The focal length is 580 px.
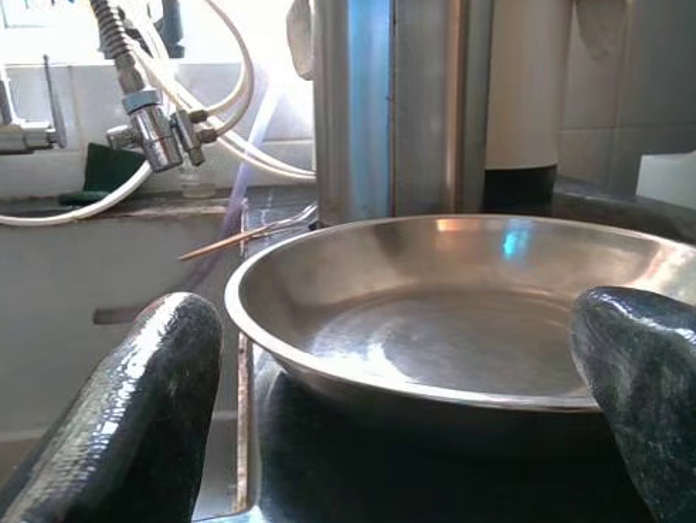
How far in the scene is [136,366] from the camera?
0.235 ft

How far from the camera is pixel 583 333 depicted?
0.321 feet

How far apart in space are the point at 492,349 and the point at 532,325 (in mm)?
28

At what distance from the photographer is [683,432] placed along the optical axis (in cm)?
7.1

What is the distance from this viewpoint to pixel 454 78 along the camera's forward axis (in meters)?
0.341

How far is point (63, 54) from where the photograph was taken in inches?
20.24

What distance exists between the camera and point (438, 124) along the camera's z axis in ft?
1.137

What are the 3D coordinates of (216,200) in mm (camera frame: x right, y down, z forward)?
(-125, -56, 539)

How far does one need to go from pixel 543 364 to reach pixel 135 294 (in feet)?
1.389

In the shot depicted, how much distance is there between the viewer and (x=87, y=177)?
549 mm

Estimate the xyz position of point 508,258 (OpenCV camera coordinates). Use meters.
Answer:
(0.077, -0.001, 0.273)

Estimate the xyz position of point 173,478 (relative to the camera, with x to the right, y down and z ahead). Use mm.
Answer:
(-22, 28, 70)

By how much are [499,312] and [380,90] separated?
0.161m

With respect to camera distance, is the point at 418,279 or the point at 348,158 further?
the point at 348,158

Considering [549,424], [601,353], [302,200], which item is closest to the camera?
[601,353]

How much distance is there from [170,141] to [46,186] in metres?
0.230

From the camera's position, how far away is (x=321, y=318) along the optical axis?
9.54 inches

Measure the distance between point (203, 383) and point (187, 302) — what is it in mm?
15

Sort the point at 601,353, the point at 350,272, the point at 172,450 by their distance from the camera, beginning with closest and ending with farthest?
the point at 172,450
the point at 601,353
the point at 350,272

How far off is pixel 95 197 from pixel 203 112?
0.172 m

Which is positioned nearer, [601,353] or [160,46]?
[601,353]

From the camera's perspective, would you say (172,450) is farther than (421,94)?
No

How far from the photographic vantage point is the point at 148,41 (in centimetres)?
53.8
